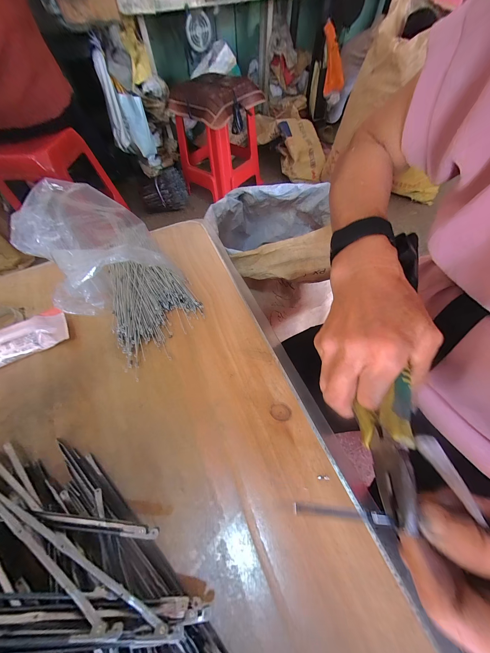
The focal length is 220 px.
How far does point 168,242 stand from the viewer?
1.144ft

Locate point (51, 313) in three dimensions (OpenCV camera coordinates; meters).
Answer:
(-0.240, -0.016, 0.273)

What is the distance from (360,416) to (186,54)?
2.211 m

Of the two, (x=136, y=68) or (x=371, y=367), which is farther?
(x=136, y=68)

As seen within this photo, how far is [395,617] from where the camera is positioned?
0.513 ft

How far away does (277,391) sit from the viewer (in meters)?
0.235

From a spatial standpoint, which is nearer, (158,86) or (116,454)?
(116,454)

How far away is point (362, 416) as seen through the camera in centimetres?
17.3

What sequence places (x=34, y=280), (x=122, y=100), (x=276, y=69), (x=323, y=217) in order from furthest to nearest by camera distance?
(x=276, y=69)
(x=122, y=100)
(x=323, y=217)
(x=34, y=280)

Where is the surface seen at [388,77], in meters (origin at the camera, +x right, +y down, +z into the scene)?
(0.656, -1.133, 1.026)

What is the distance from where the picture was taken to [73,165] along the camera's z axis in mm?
1046

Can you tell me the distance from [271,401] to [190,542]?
0.433 ft

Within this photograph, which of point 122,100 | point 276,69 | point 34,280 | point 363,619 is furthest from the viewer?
point 276,69

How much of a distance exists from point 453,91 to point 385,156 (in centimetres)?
6.3

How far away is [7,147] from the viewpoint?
35.69 inches

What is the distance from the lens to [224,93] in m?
1.083

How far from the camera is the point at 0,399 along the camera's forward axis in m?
0.241

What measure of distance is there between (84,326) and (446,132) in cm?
42.7

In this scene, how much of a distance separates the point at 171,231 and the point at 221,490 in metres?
0.361

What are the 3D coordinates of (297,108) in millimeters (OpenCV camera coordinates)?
(383, -1587, 1630)

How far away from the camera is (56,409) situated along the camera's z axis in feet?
0.758

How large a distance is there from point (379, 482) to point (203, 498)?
0.141 metres
